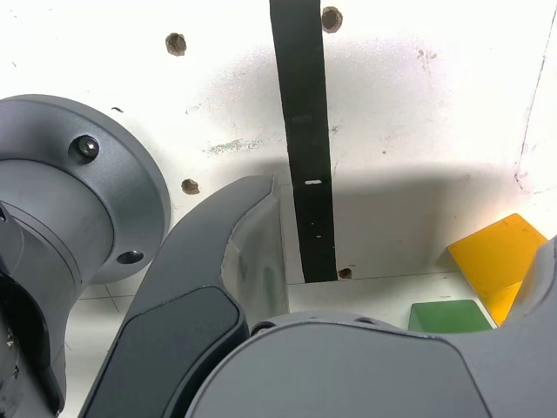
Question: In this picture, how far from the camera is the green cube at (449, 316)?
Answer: 8.0 inches.

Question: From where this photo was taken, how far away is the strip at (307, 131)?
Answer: 6.2 inches.

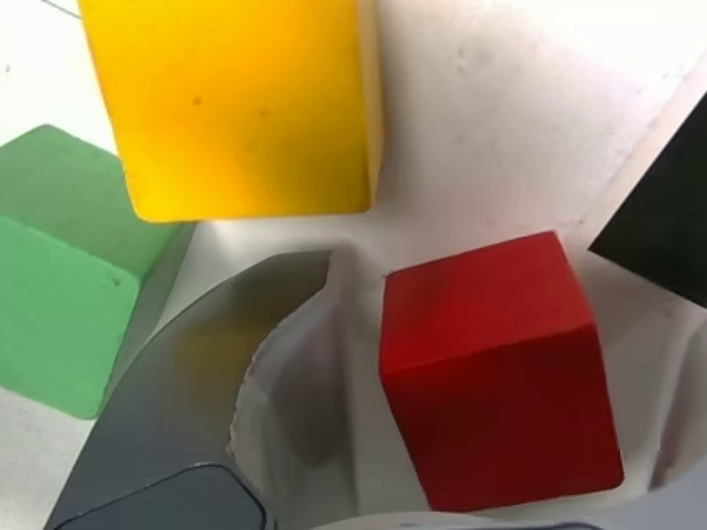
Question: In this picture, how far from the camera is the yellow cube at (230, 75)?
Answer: 3.8 inches.

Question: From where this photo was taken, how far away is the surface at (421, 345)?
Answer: 4.8 inches.

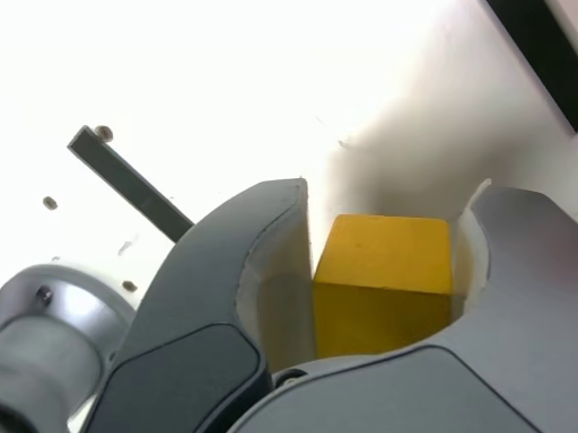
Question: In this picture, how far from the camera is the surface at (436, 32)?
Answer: 6.6 inches.

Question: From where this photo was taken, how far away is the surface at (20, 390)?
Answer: 9.2 inches.

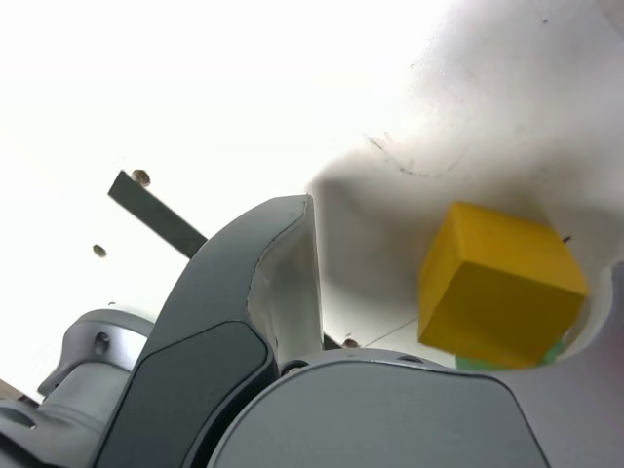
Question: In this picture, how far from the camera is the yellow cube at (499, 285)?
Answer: 4.6 inches.

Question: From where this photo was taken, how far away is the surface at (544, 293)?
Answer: 4.5 inches.

